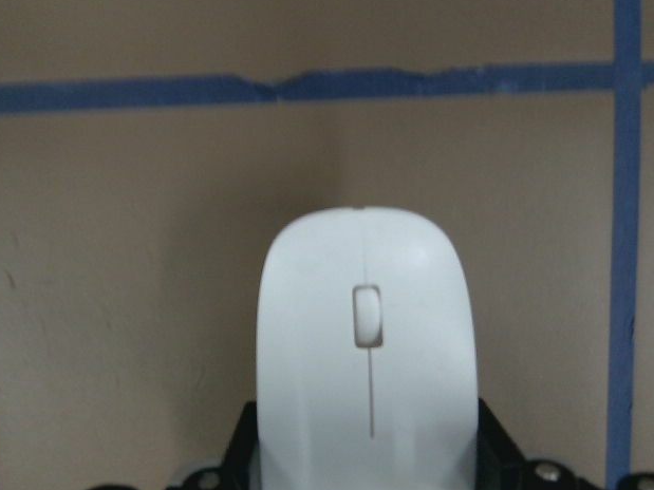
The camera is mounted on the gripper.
Depth of the spot at (299, 342) from the viewer, in cm? -> 13.8 centimeters
For my depth test, please say which of the spot at (497, 101) and the spot at (245, 478) is the farther object. -> the spot at (497, 101)
Tell me how far into the scene the spot at (72, 392) sits, measured from the camera. Answer in cm. -> 17.6 centimeters
Find out if the spot at (123, 151) is farther than 30 centimeters from the camera -> no
Find the depth of the spot at (72, 327). Answer in cm. -> 17.3 centimeters
For this image, determine the depth of the spot at (571, 368). Answer in cm. -> 18.5 centimeters
The spot at (72, 392) from the spot at (123, 151), distance, in cm? -> 8.8 centimeters
How far do you reckon the spot at (497, 101) is from the spot at (245, 478), in cm? -> 14.3 centimeters
